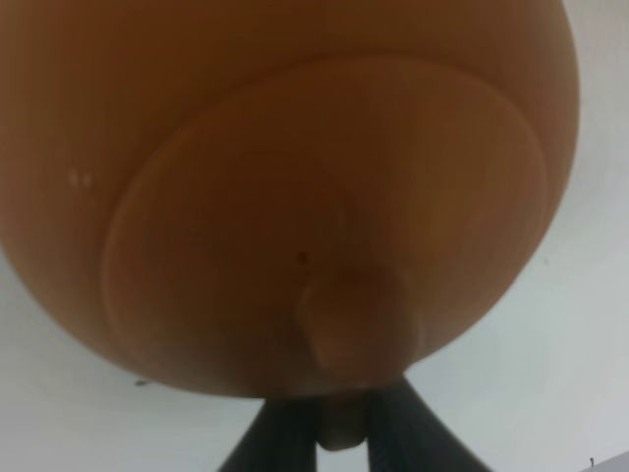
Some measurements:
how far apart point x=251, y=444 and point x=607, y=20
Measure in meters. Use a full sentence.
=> A string stretched from point x=251, y=444 to point x=607, y=20 would measure 0.144 metres.
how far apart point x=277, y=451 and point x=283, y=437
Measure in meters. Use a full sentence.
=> A string stretched from point x=277, y=451 to point x=283, y=437 would measure 0.004 metres.
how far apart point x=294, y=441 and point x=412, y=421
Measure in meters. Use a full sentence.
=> A string stretched from point x=294, y=441 to point x=412, y=421 would measure 0.018 metres.
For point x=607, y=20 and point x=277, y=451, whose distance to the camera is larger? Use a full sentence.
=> As for point x=607, y=20 and point x=277, y=451, the farther away is point x=607, y=20.
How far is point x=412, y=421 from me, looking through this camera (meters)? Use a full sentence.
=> The estimated depth of point x=412, y=421 from the camera is 0.092 metres.
